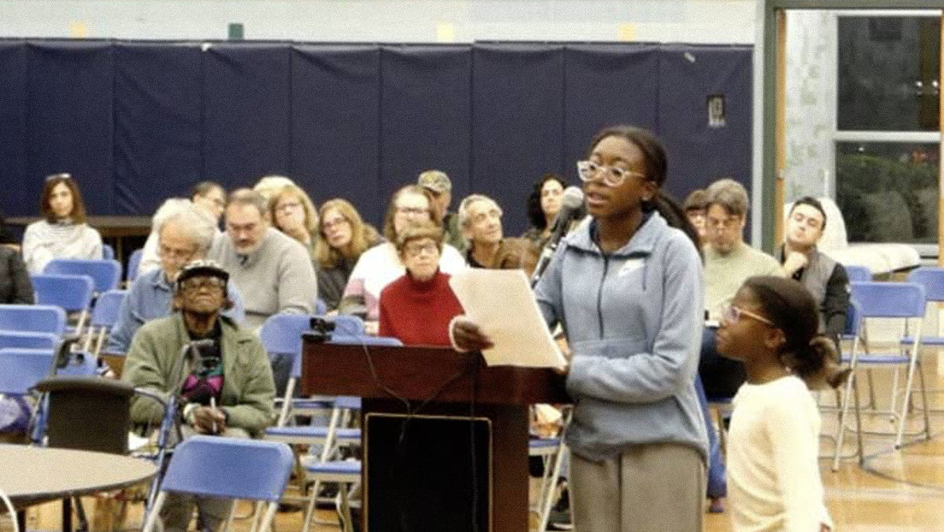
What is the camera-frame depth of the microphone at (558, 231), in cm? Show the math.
Opposite edges: (572, 186), (532, 287)
Actual span across the view ≈ 30.3 cm
Span in pixels = √((572 - 532)² + (287 - 186)²) = 109 px
Focal length ≈ 2190 px
Distance from the camera = focal length × actual span / span in pixels = 2190 × 30.3 / 109 = 608.8 cm
